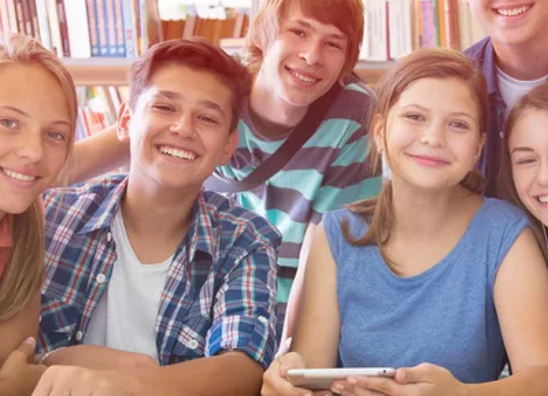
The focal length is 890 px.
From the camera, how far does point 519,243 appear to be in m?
1.59

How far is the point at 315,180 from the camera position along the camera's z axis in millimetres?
2113

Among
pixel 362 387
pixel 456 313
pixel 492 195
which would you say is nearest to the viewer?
pixel 362 387

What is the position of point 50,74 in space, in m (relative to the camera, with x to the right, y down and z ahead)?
(-0.39, -0.22, 1.58)

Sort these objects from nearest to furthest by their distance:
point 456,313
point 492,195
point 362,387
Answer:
1. point 362,387
2. point 456,313
3. point 492,195

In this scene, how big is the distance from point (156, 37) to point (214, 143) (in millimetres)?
2032

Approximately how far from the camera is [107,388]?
124 centimetres

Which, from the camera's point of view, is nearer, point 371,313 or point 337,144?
point 371,313

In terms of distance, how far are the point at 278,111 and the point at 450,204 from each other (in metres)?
0.56

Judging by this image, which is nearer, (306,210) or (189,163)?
(189,163)

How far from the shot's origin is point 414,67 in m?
1.73

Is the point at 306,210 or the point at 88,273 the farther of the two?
the point at 306,210

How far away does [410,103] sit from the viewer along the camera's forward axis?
5.57 feet

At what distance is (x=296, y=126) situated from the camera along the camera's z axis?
2.13 m

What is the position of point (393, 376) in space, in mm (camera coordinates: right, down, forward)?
(165, 245, 1229)

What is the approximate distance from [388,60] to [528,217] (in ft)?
6.36

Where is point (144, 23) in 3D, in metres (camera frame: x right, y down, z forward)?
(-0.51, -0.69, 3.55)

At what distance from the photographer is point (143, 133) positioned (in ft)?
5.70

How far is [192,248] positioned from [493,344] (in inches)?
22.7

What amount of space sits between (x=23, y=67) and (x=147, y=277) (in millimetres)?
440

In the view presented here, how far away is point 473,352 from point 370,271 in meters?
0.24

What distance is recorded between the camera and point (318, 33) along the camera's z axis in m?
2.06

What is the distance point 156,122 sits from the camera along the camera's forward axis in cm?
173
